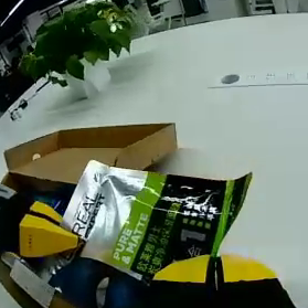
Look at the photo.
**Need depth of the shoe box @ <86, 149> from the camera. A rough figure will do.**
444 millimetres

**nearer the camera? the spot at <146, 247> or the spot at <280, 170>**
the spot at <146, 247>

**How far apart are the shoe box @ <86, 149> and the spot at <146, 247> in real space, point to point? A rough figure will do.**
331 millimetres

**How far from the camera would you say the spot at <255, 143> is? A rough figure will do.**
305 millimetres

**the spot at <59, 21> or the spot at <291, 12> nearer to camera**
the spot at <59, 21>

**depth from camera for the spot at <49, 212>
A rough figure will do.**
177 millimetres

